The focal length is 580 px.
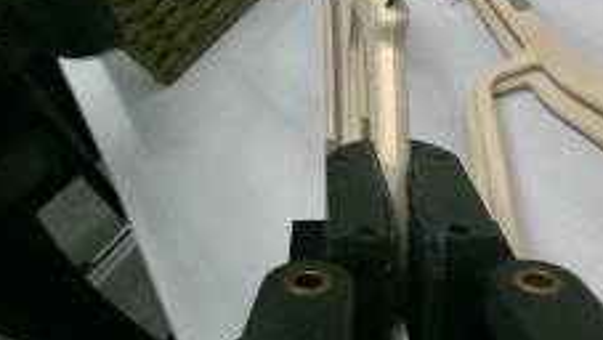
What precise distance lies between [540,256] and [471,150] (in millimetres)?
51

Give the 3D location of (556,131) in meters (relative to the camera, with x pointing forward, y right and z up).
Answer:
(0.197, 0.090, 0.014)

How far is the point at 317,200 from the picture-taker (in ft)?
0.80

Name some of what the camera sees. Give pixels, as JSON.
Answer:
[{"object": "cream hanger", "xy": [375, 86]}]

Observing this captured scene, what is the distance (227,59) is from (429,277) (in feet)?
0.95

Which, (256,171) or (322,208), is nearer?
(322,208)

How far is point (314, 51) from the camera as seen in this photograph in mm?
304

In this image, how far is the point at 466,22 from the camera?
0.25 metres

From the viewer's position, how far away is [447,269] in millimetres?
76

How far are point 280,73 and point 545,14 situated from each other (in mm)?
139

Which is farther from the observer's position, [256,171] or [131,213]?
[131,213]

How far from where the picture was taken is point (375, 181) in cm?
9.3

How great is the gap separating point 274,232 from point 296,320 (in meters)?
0.19

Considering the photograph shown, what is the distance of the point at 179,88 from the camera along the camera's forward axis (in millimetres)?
364

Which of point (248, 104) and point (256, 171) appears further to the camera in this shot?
point (248, 104)

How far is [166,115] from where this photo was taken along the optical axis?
356 millimetres

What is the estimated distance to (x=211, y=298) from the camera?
25.0 cm

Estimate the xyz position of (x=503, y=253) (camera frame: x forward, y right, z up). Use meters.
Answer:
(0.076, 0.027, -0.011)
